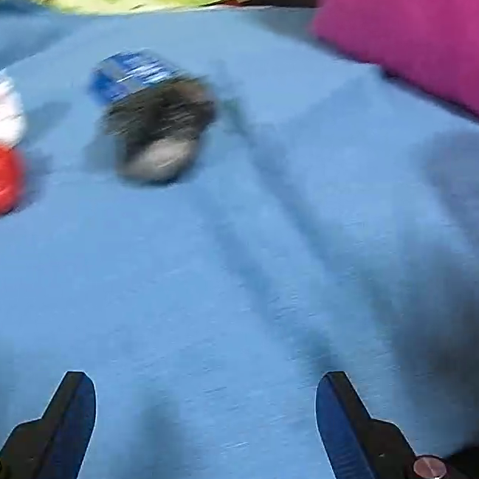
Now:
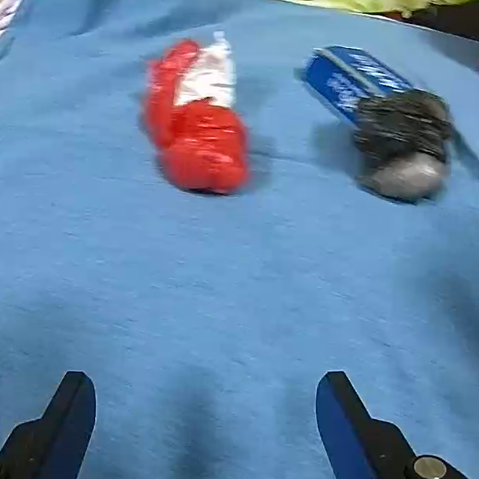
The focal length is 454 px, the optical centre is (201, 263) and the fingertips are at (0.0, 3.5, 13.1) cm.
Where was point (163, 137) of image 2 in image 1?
out of view
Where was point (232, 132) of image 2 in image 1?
[1, 161]
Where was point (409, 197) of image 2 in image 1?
[161, 180]
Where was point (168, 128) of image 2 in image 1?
out of view
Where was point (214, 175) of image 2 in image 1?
out of view
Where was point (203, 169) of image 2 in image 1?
out of view
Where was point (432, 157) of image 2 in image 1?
[180, 138]
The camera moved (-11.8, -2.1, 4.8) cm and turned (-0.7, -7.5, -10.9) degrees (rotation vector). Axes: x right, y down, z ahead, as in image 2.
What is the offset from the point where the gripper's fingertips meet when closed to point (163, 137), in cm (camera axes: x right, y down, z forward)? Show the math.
In image 1: out of view, so can't triangulate
Depth ≈ 31.6 cm
Right of the camera ≈ -2.8 cm
Down from the camera ≈ -9.0 cm
From the fingertips = (right, down, depth) - fingertips = (-2.8, -9.0, 31.6) - (0.0, 3.5, 13.1) = (-2.8, -12.5, 18.5) cm
Is that point where the fingertips would close? no
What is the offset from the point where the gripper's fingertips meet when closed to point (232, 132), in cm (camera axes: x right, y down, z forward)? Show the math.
In image 1: (1, 161)
Lens distortion: too large to triangulate
Depth ≈ 29.7 cm
Right of the camera ≈ 2.1 cm
Down from the camera ≈ -8.9 cm
From the fingertips = (right, down, depth) - fingertips = (2.1, -8.9, 29.7) - (0.0, 3.5, 13.1) = (2.1, -12.4, 16.6) cm
Is that point where the fingertips would close? no
